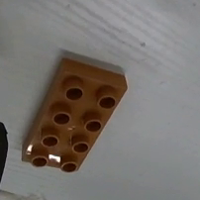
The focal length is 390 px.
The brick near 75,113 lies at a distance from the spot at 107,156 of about 5 cm.
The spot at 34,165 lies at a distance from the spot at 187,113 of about 9 cm.
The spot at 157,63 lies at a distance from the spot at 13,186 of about 12 cm.
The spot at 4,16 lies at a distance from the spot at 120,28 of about 5 cm.
